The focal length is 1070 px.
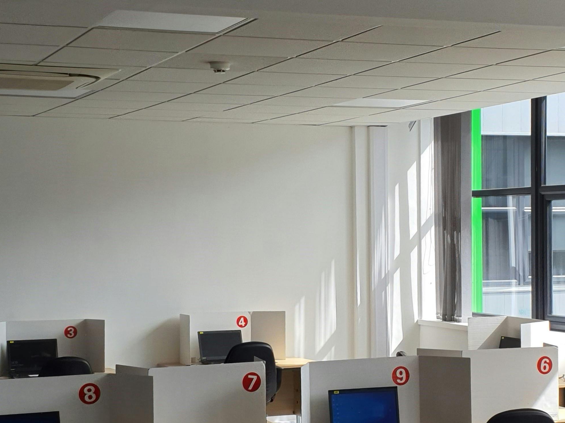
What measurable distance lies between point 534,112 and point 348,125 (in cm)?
164

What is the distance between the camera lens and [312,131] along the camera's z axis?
956cm

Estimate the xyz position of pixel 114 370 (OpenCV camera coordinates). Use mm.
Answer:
(-1303, 1235, 8284)

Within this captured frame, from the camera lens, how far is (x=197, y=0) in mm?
4127

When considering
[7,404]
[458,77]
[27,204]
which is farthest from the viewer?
[27,204]

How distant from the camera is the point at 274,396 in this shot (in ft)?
28.5

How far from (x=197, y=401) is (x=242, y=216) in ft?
12.8

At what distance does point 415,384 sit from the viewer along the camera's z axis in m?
5.91

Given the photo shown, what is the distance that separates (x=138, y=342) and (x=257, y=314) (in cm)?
105

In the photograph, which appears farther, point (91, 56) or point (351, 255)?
point (351, 255)

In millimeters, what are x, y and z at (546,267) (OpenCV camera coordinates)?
(2275, 480, 9138)

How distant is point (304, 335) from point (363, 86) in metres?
3.14

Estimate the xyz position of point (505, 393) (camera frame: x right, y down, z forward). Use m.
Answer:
(1.29, 1.06, 6.12)

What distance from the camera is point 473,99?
779 cm

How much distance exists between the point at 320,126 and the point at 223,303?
71.4 inches

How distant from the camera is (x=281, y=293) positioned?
9.42m

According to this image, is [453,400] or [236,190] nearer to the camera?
[453,400]

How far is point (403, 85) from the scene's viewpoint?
7043 millimetres

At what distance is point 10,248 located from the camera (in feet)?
28.0

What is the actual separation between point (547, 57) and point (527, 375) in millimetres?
1835

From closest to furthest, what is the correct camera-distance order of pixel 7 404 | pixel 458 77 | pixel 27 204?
pixel 7 404 < pixel 458 77 < pixel 27 204

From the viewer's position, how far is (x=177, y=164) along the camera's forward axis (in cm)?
907

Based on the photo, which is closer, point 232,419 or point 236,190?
point 232,419
